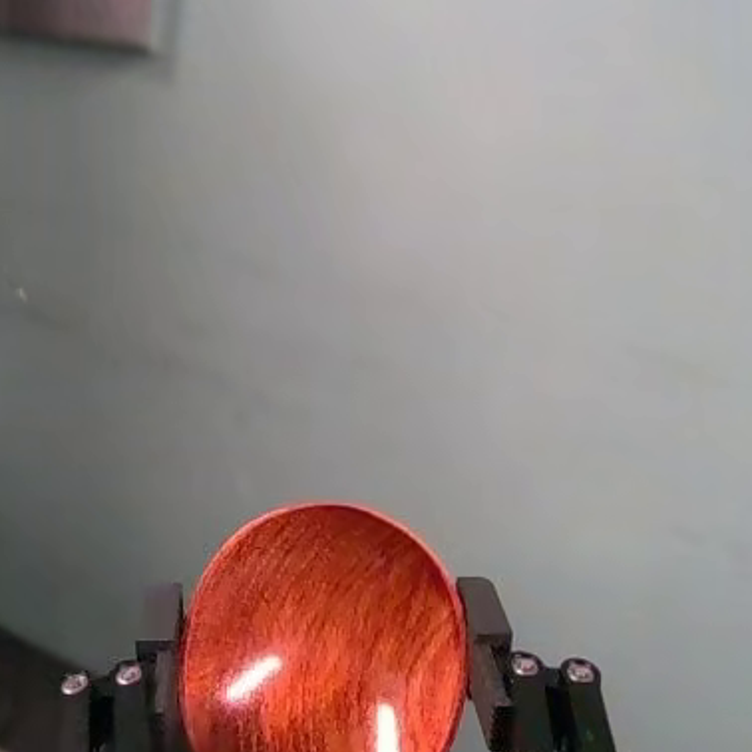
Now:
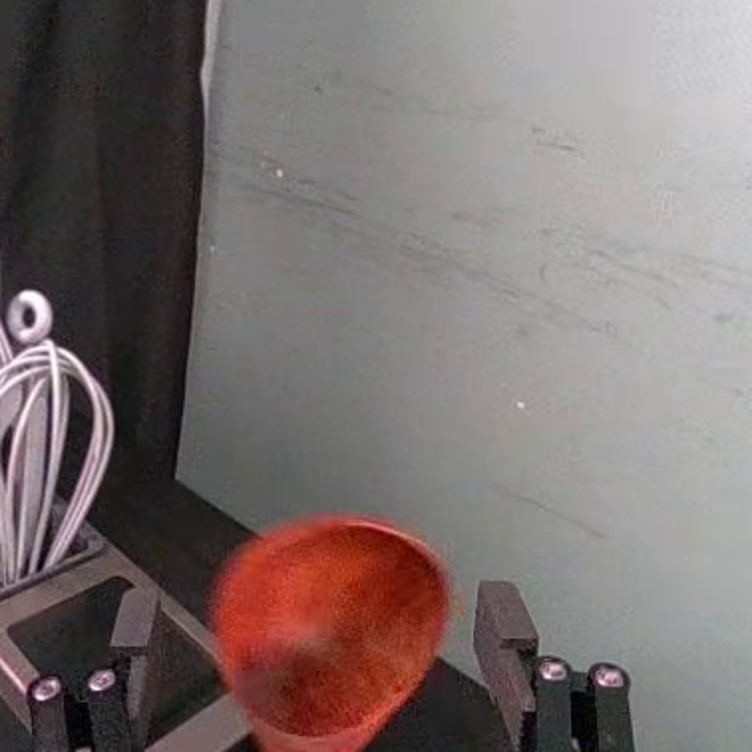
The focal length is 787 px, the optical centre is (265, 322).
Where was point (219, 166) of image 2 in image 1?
out of view
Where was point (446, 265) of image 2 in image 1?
[171, 368]
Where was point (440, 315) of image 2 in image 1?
[170, 411]
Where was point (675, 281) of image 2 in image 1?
[345, 372]
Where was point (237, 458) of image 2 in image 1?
[0, 561]
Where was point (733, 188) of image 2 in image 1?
[375, 299]
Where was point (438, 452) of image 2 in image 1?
[180, 532]
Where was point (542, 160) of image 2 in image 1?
[238, 279]
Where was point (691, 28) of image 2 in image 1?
[333, 180]
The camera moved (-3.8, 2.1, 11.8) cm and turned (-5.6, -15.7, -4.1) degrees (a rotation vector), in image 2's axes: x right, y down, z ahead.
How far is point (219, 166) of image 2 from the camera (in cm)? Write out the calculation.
Same point in image 1: out of view, so can't triangulate
Depth by eye ≈ 91.6 cm
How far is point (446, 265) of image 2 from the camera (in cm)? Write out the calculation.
Same point in image 1: (171, 368)
Lens distortion: small
Corrected for the turn = (171, 368) rotated by (5.6, 15.7, 4.1) degrees = (388, 292)
Disparity in x = 388 - 446 = -58 px
Pixels from centre = 388 - 265 = 123 px
Depth = (focal length × move right - pixels from centre × move ahead) / disparity = (787 × (-3.8) - 123 × 11.8) / (-58) = (-2990.6 - 1451.4) / (-58) = -4442 / (-58) = 76.6 cm
